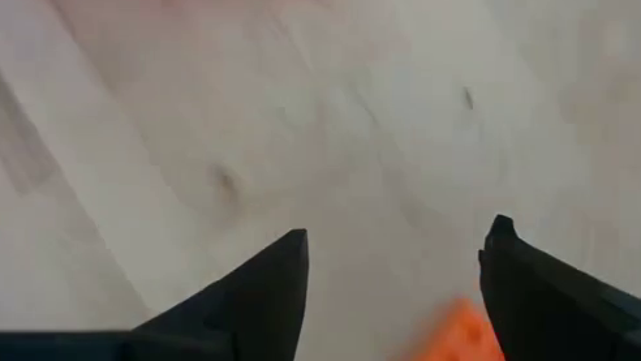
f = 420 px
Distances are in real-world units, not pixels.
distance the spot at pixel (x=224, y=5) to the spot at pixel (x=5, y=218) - 16.9 centimeters
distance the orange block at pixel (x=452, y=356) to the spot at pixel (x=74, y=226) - 20.9 centimeters
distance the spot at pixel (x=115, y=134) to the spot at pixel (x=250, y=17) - 9.7 centimeters
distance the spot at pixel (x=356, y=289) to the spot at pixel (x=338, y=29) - 13.4 centimeters
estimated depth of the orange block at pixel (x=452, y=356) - 19.4 centimeters
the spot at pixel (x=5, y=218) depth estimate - 24.5 centimeters
